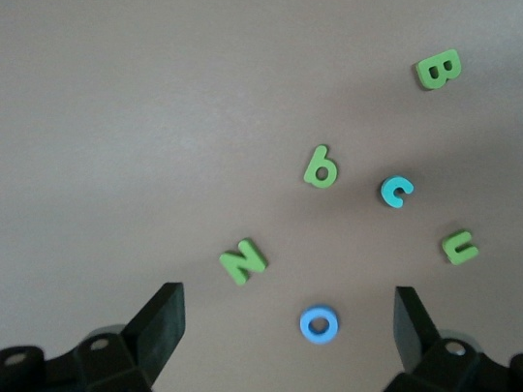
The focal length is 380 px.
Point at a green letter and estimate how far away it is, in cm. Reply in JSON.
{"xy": [237, 265], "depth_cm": 32.2}
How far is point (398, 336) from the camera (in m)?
0.14
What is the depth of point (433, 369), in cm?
9.6
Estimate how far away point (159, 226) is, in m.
0.32
